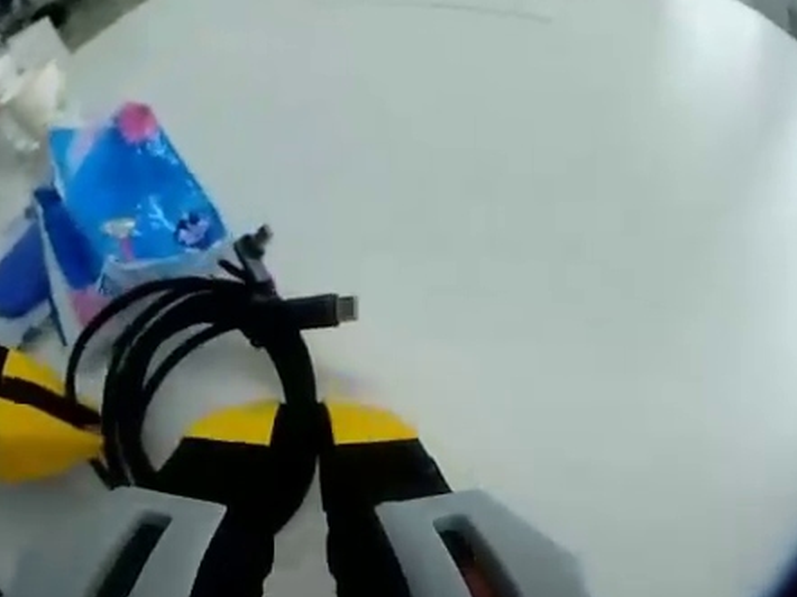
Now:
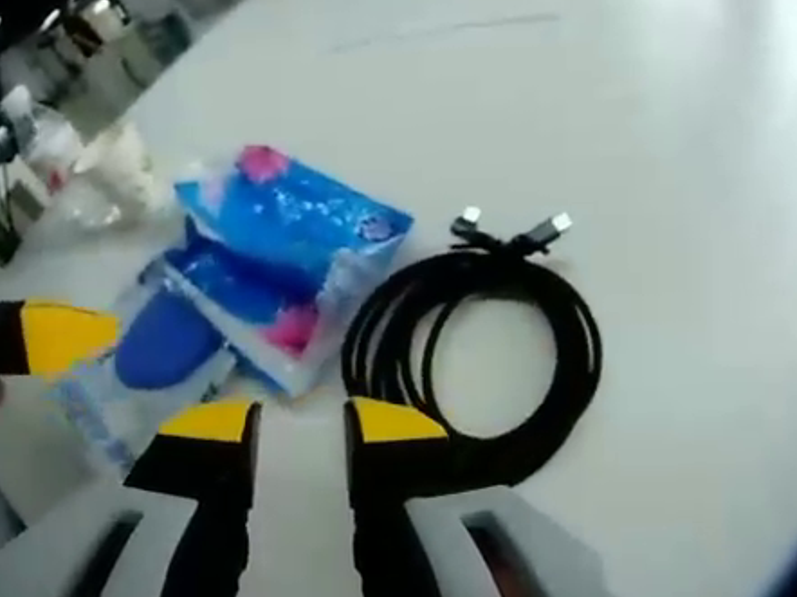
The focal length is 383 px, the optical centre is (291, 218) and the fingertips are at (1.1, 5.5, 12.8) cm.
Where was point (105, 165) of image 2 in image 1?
[22, 100]
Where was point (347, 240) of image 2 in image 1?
[159, 235]
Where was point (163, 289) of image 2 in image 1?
[35, 227]
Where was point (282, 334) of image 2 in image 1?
[82, 302]
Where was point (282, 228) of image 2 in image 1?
[114, 201]
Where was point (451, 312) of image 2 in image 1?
[213, 335]
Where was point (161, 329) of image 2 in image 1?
[21, 264]
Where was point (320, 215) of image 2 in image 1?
[149, 199]
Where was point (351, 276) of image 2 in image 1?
[127, 274]
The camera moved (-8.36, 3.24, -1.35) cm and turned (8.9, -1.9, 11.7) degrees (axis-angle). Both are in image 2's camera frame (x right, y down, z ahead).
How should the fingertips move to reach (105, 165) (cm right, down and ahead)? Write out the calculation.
Match in image 1: (22, 100)
Lens distortion: too large to triangulate
Estimated depth ≈ 28.9 cm
Right of the camera ≈ -15.5 cm
Down from the camera ≈ -4.5 cm
From the fingertips = (right, down, depth) − fingertips = (-15.5, -4.5, 28.9) − (1.1, 5.5, 12.8) = (-16.6, -10.0, 16.1) cm
Between the fingers? no
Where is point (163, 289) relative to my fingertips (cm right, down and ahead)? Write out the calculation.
Match in image 1: (35, 227)
Lens distortion: too large to triangulate
Estimated depth ≈ 24.8 cm
Right of the camera ≈ -8.8 cm
Down from the camera ≈ 4.8 cm
From the fingertips = (right, down, depth) − fingertips = (-8.8, 4.8, 24.8) − (1.1, 5.5, 12.8) = (-9.9, -0.7, 12.0) cm
Between the fingers? no
